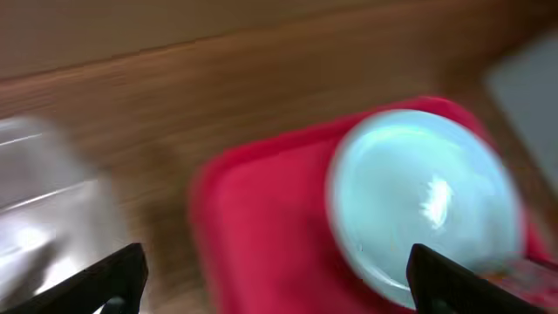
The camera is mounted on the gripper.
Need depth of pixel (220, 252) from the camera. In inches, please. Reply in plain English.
As far as I can tell, pixel (220, 252) is 9.4 inches from the camera.
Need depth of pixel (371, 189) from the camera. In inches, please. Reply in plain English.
As far as I can tell, pixel (371, 189) is 10.8 inches from the camera.
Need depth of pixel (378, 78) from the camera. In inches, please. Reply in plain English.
As far as I can tell, pixel (378, 78) is 12.5 inches from the camera.
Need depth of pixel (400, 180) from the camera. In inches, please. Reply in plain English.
As far as I can tell, pixel (400, 180) is 11.1 inches from the camera.
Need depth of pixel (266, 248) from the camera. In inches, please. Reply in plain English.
As far as I can tell, pixel (266, 248) is 9.8 inches from the camera.
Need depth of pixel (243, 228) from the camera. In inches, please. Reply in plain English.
As far as I can tell, pixel (243, 228) is 9.8 inches from the camera.
